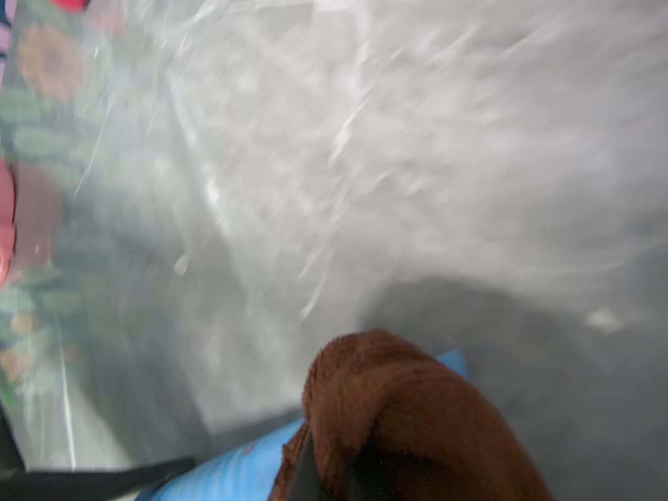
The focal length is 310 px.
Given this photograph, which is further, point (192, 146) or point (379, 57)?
point (192, 146)

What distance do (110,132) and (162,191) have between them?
85mm

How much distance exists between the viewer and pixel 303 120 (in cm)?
12.7

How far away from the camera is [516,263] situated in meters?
0.086

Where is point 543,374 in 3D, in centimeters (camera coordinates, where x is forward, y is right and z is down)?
(8.1, 5.4, 3.0)

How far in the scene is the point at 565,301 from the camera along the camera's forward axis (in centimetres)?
8.0

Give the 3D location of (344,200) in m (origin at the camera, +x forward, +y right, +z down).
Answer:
(0.114, 0.004, -0.017)

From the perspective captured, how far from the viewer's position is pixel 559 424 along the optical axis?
7.8 centimetres

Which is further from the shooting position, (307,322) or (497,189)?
(307,322)

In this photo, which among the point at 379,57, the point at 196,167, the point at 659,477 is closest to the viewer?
the point at 659,477

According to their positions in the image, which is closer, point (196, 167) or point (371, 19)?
point (371, 19)

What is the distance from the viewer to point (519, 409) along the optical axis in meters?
0.083

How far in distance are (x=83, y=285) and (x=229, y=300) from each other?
0.510 ft

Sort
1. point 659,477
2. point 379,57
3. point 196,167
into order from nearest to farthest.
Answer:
point 659,477 < point 379,57 < point 196,167

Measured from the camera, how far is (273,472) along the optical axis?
0.106 meters

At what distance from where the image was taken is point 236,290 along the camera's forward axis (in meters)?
0.138

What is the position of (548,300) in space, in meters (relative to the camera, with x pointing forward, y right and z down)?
(0.082, 0.056, 0.012)

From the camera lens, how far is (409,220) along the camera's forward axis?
101 millimetres

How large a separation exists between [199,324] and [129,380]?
0.071 meters

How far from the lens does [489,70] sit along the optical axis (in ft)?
0.304

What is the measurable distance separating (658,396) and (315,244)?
98mm

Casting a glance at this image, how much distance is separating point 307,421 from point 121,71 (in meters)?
0.250

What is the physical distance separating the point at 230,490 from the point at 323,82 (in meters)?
0.150
